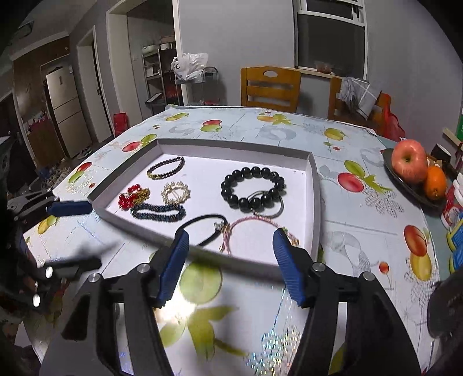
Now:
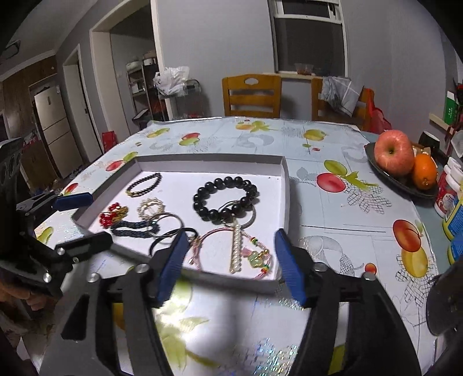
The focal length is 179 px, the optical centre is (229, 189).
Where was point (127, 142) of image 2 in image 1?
[144, 124]
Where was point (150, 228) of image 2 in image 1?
[176, 212]
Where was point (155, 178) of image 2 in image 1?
[178, 162]
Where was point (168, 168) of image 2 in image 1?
[192, 153]
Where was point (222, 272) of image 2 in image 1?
[253, 260]
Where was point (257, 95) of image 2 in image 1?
[275, 89]
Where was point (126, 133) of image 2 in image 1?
[138, 116]
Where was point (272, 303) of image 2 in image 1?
hidden
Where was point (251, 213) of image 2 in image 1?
[279, 204]
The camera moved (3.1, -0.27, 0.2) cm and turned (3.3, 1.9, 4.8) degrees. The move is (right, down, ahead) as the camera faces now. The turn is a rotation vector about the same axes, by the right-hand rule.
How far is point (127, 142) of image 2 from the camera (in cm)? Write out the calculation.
Match in image 1: (144, 124)
Lens distortion: too large to triangulate
Depth by eye ≈ 53.7 cm
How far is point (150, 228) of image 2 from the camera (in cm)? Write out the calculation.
Match in image 1: (176, 212)
Lens distortion: too large to triangulate
Depth by eye ≈ 21.6 cm
